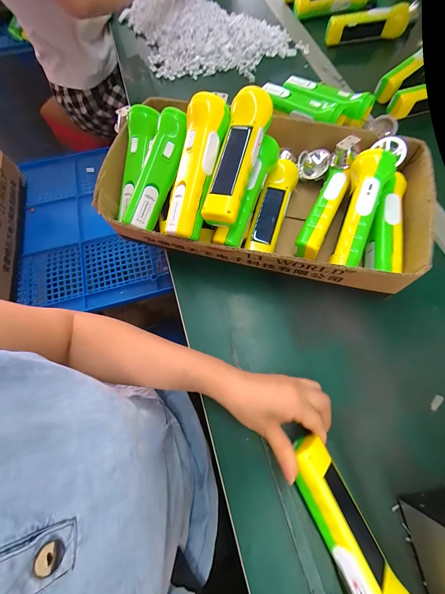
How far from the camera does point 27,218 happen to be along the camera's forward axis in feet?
2.175

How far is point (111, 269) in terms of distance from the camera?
0.600m

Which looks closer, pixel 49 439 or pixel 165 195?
pixel 49 439

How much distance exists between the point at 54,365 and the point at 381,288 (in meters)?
0.353

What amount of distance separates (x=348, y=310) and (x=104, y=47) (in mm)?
868

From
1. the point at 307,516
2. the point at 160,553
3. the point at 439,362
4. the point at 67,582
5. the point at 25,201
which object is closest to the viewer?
the point at 67,582

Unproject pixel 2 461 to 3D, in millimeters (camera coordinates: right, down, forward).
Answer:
(-120, 89, 136)

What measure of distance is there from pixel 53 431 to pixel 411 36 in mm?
975

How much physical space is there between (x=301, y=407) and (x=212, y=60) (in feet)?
2.271

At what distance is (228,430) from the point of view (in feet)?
1.060

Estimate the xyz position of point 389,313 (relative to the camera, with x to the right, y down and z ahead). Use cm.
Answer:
(22.8, 2.3, 34.1)

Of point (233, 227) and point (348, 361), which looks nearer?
point (233, 227)

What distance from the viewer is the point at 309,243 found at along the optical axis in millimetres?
328

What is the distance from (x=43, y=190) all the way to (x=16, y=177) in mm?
60

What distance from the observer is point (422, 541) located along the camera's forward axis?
0.812 ft

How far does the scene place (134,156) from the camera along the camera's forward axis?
35.3cm

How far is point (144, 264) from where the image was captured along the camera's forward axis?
602 mm

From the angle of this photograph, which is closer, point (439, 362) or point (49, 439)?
point (49, 439)

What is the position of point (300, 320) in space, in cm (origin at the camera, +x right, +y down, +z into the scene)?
(11.0, 3.3, 35.0)

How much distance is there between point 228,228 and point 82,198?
0.564 metres

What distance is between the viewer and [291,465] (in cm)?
23.3

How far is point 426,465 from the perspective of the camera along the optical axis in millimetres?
279

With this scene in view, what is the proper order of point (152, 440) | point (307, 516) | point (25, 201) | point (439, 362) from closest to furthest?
1. point (152, 440)
2. point (307, 516)
3. point (439, 362)
4. point (25, 201)
